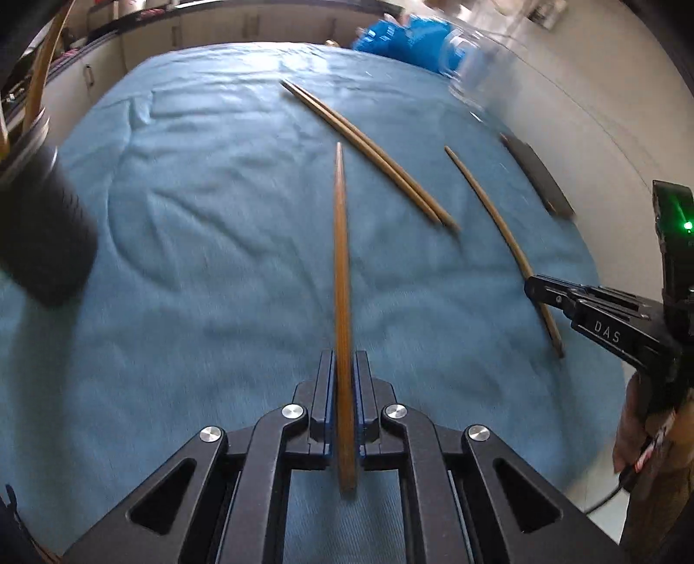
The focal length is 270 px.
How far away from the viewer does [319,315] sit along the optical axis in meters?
0.138

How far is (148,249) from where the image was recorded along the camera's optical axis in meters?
0.127

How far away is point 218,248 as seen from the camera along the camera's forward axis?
0.140m

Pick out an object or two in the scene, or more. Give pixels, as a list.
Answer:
- dark holder (44, 235)

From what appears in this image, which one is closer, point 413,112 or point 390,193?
point 390,193

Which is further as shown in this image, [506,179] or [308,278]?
[506,179]

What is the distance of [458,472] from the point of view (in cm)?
6.1

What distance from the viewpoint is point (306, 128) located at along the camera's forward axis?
0.675 ft

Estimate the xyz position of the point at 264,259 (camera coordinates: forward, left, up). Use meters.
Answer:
(0.144, 0.045, 0.017)

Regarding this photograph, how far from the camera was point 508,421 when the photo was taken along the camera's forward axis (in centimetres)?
13.4

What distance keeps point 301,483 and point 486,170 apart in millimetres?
331

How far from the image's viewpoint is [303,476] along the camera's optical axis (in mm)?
101

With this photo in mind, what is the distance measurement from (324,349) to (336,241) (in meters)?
0.066

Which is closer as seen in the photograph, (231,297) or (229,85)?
(231,297)

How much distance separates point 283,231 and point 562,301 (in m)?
0.180

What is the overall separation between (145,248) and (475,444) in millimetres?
184

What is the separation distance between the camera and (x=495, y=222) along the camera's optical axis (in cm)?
21.3

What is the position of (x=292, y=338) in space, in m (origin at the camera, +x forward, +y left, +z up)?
(0.130, 0.026, -0.024)
